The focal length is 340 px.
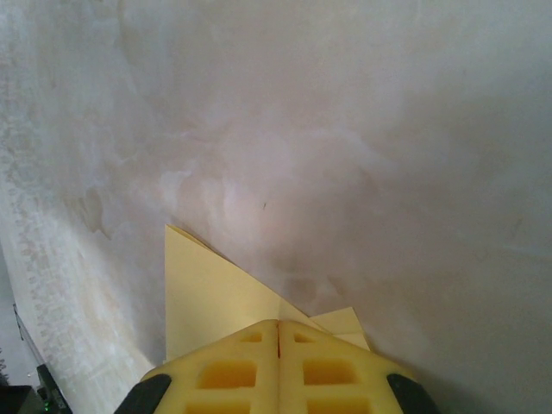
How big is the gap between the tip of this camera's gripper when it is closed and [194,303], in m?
0.044

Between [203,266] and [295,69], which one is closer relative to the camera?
[295,69]

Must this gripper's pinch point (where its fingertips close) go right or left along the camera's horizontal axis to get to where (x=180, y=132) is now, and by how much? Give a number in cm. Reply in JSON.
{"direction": "left", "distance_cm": 3.2}

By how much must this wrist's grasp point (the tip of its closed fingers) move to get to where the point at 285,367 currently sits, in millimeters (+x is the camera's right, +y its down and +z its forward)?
(1, -4, -27)

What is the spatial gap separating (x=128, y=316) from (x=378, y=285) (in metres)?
0.160

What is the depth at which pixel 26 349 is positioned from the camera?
63.4 cm

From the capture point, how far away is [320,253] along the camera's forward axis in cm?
7.8

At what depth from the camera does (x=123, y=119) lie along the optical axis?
5.39 inches

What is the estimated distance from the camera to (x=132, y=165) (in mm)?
140

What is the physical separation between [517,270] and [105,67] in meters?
0.155

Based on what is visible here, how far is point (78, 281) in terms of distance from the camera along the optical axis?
0.806 feet

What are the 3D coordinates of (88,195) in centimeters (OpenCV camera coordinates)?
(-10.5, -0.9, 18.9)

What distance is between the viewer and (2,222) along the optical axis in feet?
1.641

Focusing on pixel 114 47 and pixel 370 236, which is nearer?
pixel 370 236

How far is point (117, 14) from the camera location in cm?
12.3

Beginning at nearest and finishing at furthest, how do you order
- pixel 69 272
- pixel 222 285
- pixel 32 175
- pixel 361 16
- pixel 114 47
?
pixel 361 16 → pixel 222 285 → pixel 114 47 → pixel 69 272 → pixel 32 175

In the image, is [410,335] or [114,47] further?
[114,47]

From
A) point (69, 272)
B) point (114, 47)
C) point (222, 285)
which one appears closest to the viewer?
point (222, 285)

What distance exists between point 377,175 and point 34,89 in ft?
0.828

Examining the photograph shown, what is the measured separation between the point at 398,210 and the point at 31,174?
324mm

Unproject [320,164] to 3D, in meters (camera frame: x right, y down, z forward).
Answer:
(0.010, -0.010, 0.073)

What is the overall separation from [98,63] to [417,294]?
151 mm

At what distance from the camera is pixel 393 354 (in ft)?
0.230

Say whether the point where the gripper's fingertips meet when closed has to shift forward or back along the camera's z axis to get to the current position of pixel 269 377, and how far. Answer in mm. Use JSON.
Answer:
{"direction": "back", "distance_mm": 30}

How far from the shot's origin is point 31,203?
1.028ft

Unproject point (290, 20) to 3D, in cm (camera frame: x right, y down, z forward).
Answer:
(0.3, -4.0, 7.1)

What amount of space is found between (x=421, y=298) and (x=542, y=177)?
0.094 ft
